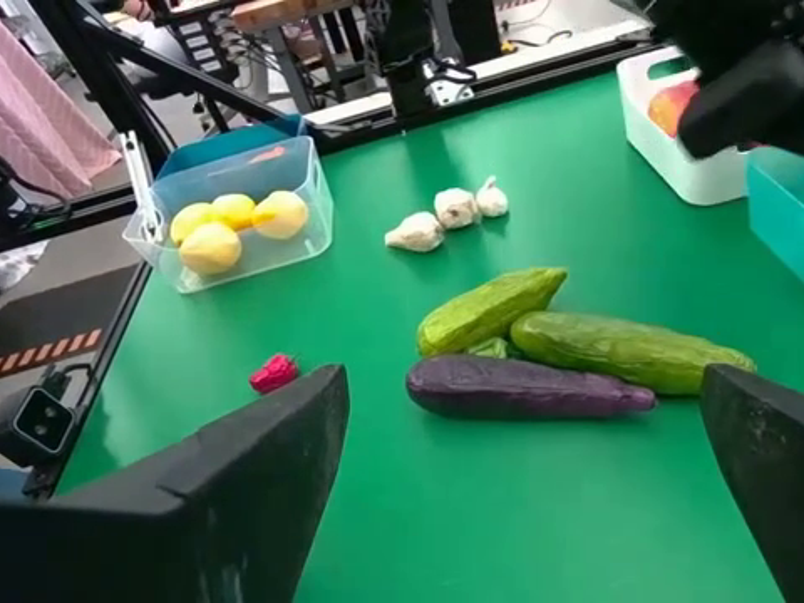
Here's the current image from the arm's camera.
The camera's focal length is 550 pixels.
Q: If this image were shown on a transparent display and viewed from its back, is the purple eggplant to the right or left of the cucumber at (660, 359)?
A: right
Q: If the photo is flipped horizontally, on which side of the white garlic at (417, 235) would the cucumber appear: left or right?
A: left
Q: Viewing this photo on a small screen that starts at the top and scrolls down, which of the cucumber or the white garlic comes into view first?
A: the white garlic
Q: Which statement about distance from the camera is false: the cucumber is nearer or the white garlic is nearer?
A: the white garlic is nearer
